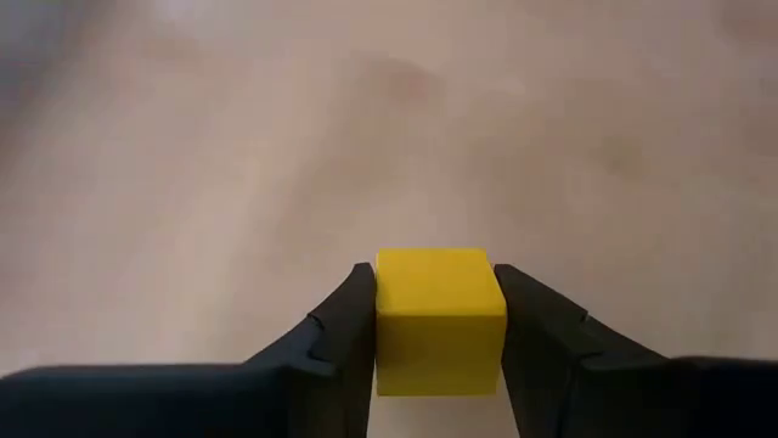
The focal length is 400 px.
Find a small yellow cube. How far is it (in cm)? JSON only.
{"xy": [439, 320], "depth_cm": 8.4}
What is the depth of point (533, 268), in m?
0.152
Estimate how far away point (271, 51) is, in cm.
19.6
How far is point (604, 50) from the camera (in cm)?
17.1
